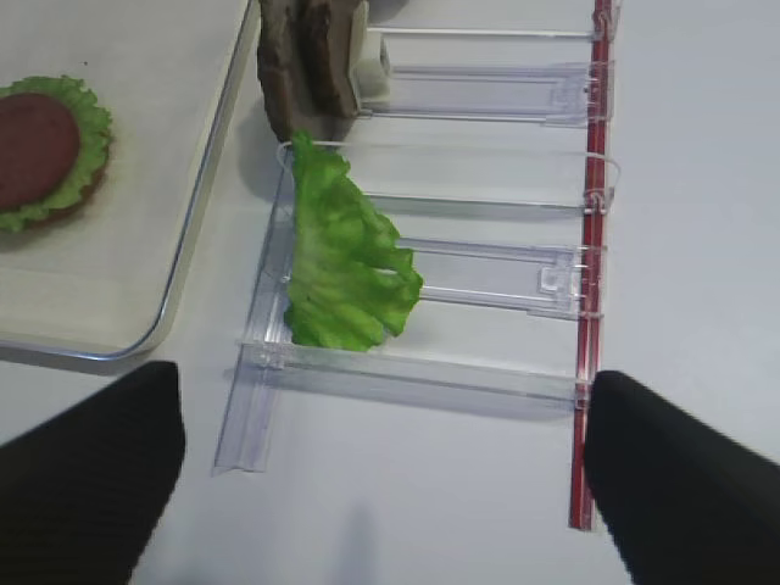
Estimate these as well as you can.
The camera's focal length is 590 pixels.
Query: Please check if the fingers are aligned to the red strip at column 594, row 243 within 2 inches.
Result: No
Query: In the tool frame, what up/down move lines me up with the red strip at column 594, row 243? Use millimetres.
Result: It's 34 millimetres down in the gripper's frame.
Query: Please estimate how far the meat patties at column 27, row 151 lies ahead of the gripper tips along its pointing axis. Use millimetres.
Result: Around 260 millimetres forward.
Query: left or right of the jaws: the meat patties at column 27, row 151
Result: Left.
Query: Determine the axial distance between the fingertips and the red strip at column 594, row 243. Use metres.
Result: Estimated 0.199 metres.
